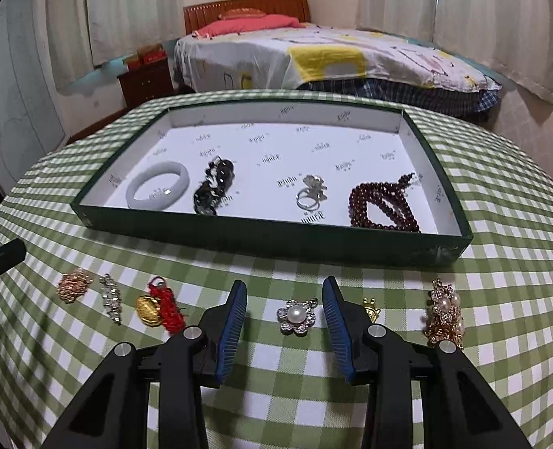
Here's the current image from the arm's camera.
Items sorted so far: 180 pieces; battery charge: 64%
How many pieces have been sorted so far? So far, 180 pieces have been sorted.
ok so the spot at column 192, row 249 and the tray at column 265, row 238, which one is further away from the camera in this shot the spot at column 192, row 249
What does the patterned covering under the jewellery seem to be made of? Woven fabric
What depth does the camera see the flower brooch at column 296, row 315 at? approximately 0.130 m
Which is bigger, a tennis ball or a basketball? A basketball
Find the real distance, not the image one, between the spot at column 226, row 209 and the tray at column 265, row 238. approximately 0.062 m
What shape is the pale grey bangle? A round ring
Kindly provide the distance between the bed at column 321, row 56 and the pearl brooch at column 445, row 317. approximately 0.560 m
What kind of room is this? It looks like a bedroom, with a bed in the background.
